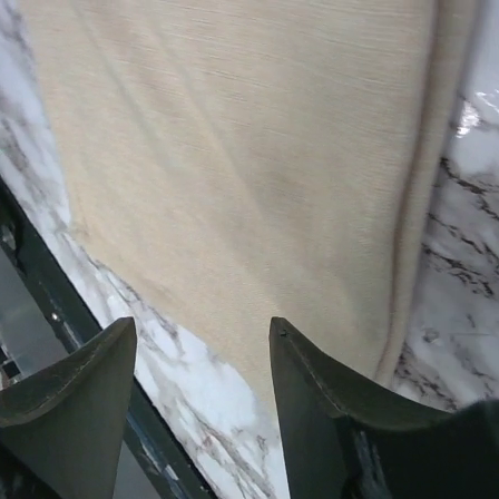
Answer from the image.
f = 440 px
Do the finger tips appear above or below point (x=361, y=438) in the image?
above
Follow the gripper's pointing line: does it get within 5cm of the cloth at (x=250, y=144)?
yep
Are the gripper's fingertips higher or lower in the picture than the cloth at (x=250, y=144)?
lower
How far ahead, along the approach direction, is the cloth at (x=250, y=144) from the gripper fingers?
approximately 6.9cm
